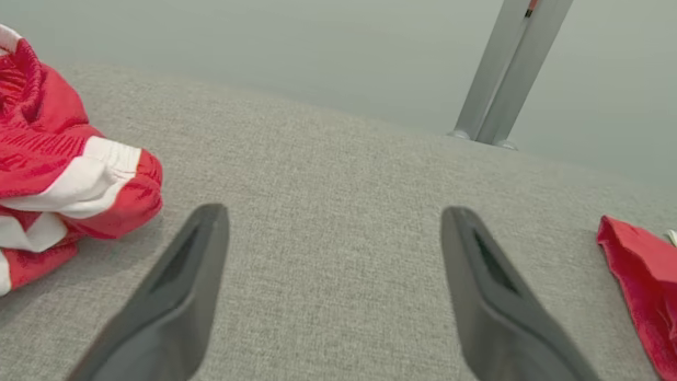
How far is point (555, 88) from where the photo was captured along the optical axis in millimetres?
693

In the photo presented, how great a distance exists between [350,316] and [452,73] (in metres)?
0.52

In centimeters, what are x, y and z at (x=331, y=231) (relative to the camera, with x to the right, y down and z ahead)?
(-0.3, 2.1, 27.4)

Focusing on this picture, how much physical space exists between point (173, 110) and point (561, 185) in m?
0.27

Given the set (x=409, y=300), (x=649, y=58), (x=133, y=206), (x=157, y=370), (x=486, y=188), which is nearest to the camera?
(x=157, y=370)

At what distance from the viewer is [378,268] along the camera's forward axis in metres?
0.26

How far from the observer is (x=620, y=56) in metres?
0.67

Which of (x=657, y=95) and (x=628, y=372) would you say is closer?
(x=628, y=372)

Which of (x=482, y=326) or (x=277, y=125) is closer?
(x=482, y=326)

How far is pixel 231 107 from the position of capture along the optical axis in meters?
0.38

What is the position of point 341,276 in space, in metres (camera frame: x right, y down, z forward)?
(0.002, 0.040, 0.248)

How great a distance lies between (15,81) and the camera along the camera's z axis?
30.3cm

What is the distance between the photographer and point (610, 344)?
0.25 metres

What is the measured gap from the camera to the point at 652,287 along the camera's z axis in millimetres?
263

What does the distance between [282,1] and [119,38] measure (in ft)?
0.72

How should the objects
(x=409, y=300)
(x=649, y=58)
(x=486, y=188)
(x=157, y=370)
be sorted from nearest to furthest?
(x=157, y=370) → (x=409, y=300) → (x=486, y=188) → (x=649, y=58)

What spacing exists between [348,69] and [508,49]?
0.655 ft

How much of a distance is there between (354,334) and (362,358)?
0.01 m

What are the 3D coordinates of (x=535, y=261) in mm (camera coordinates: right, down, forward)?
(106, 38, 291)

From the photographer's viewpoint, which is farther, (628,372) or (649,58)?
(649,58)

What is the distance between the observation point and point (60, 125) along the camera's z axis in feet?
0.87

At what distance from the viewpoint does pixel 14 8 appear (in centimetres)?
66.7

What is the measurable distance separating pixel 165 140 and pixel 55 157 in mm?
107
